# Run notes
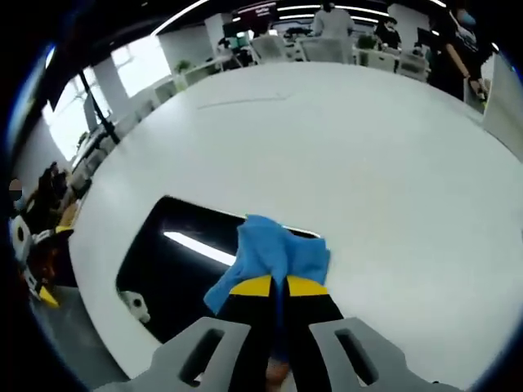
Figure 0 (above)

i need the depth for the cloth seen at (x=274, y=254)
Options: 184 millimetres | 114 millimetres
114 millimetres
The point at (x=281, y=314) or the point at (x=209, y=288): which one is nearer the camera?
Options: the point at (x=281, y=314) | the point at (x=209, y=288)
the point at (x=281, y=314)
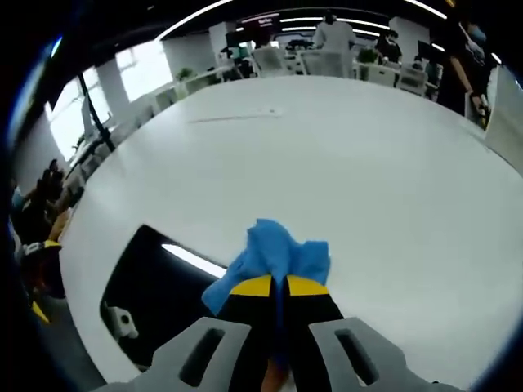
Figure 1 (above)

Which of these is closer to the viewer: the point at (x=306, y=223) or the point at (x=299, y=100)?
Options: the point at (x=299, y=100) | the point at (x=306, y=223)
the point at (x=306, y=223)
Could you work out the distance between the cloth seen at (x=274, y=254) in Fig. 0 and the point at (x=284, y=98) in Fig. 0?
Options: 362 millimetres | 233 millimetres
362 millimetres
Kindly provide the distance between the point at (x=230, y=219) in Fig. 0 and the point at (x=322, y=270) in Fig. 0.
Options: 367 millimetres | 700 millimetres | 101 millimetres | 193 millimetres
101 millimetres
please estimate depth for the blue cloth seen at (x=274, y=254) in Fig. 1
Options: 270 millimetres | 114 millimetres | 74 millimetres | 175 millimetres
114 millimetres
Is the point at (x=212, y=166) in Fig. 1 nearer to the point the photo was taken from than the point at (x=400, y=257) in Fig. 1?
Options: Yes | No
No
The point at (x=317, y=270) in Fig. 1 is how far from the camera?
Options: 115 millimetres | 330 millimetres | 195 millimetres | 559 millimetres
115 millimetres
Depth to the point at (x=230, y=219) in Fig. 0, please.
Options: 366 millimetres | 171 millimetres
171 millimetres
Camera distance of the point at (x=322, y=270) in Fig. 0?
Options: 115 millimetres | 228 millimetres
115 millimetres
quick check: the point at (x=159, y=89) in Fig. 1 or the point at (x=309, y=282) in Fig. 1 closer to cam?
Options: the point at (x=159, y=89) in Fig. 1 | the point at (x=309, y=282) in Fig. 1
the point at (x=309, y=282) in Fig. 1
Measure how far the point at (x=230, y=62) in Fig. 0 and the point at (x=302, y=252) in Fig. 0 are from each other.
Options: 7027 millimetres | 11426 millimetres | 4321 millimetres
4321 millimetres
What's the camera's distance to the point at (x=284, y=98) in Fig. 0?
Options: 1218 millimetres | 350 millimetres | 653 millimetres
350 millimetres
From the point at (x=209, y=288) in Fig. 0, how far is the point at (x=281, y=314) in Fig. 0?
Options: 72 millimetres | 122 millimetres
72 millimetres
